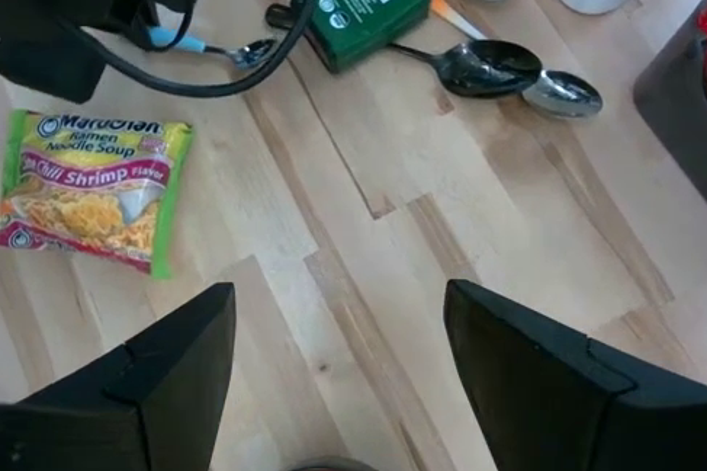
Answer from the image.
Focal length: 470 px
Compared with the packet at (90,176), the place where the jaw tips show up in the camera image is lower.
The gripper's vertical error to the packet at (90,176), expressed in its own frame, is 2.5 centimetres down.
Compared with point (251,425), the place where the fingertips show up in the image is higher.
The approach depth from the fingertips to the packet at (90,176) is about 21.7 centimetres.
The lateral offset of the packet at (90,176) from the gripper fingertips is 15.8 centimetres left.
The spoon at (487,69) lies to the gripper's right.
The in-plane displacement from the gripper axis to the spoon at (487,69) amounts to 10.9 centimetres right and 4.4 centimetres up.
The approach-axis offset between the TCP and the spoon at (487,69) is 23.3 centimetres.
